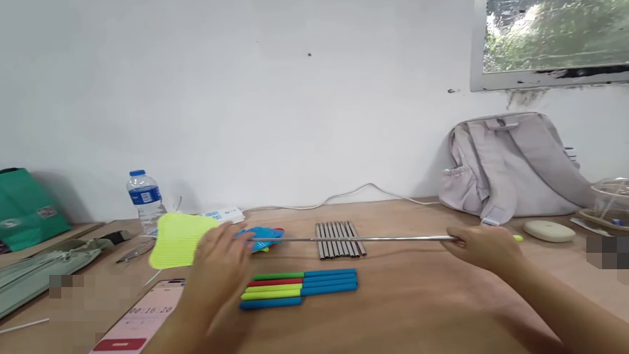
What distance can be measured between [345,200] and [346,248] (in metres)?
0.28

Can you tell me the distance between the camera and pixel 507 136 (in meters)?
0.63

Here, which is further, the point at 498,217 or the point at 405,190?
the point at 405,190

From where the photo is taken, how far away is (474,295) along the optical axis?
0.36 meters

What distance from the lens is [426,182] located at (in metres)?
0.74

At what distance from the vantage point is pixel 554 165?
1.843ft

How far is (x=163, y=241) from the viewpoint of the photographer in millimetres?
382

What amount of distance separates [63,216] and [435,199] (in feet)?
3.92

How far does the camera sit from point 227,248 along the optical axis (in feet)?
1.07

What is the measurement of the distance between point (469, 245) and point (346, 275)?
0.21 m

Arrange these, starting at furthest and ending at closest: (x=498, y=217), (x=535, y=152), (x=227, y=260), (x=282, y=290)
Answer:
(x=535, y=152)
(x=498, y=217)
(x=282, y=290)
(x=227, y=260)

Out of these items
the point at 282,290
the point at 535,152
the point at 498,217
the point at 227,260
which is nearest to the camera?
the point at 227,260

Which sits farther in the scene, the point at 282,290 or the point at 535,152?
the point at 535,152

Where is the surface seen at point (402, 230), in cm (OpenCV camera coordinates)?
(21.5, 16.8, 56.2)

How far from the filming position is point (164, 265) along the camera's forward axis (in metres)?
0.37

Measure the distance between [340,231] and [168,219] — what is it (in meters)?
0.37

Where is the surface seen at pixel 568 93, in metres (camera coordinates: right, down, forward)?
(0.793, -0.344, 0.656)

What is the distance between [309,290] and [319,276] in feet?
0.11

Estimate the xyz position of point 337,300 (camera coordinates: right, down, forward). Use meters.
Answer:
(0.037, 0.251, 0.377)

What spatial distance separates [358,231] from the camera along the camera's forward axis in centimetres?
57.0

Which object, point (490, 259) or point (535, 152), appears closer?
point (490, 259)

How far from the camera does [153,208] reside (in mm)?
662

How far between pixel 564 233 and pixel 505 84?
60.0cm
